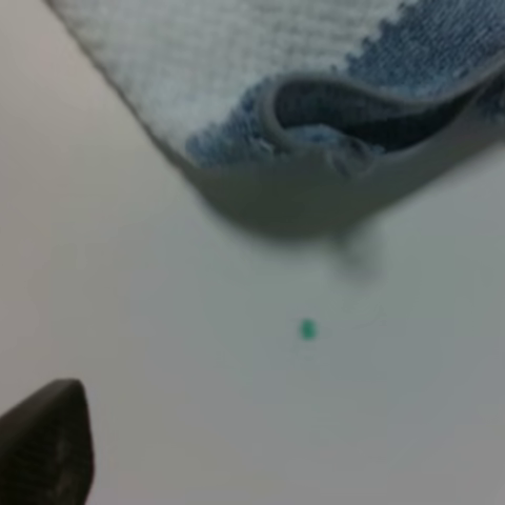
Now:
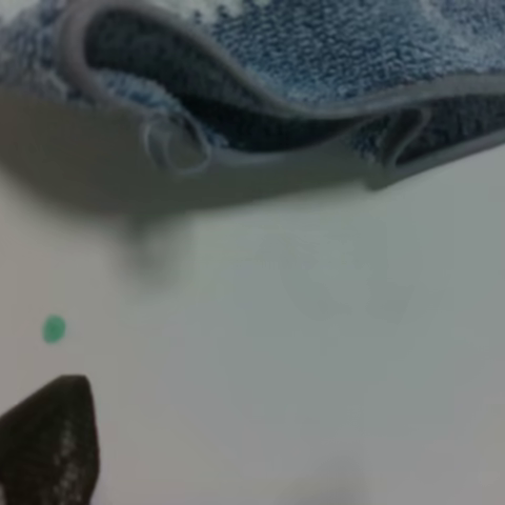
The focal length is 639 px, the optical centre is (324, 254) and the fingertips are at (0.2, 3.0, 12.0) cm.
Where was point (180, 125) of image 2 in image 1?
[348, 146]
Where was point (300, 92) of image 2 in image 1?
[424, 89]
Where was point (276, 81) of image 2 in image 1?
[404, 89]
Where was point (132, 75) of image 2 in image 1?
[307, 125]
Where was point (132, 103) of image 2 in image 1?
[313, 143]
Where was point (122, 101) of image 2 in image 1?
[307, 144]
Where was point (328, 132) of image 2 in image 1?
[456, 109]
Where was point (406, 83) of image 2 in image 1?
[504, 47]
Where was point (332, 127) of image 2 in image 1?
[458, 104]
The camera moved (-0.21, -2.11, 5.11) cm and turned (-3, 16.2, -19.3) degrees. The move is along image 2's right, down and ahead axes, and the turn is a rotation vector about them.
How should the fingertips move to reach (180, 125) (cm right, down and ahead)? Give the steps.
In image 1: (348, 146)
Lens distortion: small
With the camera's turn undone = (348, 146) rotated by (3, -16.2, 19.3) degrees = (209, 93)
Shift in y = 93 - 125 = -32 px
Pixels from centre = 93 - 254 = -161 px
Depth = (focal length · move down - pixels from centre · move ahead) / shift = (639 · (-2.11) - (-161) · 5.11) / (-32) = (-1348.29 - (-822.71)) / (-32) = -525.58 / (-32) = 16.4 cm
Right of the camera = (x - centre x) · depth / focal length = (180 - 324) · 16.4 / 639 = -3.7 cm
Down from the camera = (y - centre y) · depth / focal length = (125 - 254) · 16.4 / 639 = -3.3 cm
From the fingertips = (right, down, depth) - fingertips = (-3.7, -3.3, 16.4) - (0.2, 3.0, 12.0) = (-3.9, -6.3, 4.4) cm
Between the fingers? no
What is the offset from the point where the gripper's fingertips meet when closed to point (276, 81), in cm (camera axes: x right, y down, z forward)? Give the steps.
In image 1: (404, 89)
Lens distortion: small
With the camera's turn undone = (404, 89) rotated by (3, -16.2, 19.3) degrees = (282, 60)
Shift in y = 60 - 81 = -21 px
Pixels from centre = 60 - 254 = -194 px
Depth = (focal length · move down - pixels from centre · move ahead) / shift = (639 · (-2.11) - (-194) · 5.11) / (-21) = (-1348.29 - (-991.34)) / (-21) = -356.95 / (-21) = 17.0 cm
Right of the camera = (x - centre x) · depth / focal length = (276 - 324) · 17.0 / 639 = -1.3 cm
Down from the camera = (y - centre y) · depth / focal length = (81 - 254) · 17.0 / 639 = -4.6 cm
From the fingertips = (right, down, depth) - fingertips = (-1.3, -4.6, 17.0) - (0.2, 3.0, 12.0) = (-1.5, -7.6, 5.0) cm
Between the fingers? no
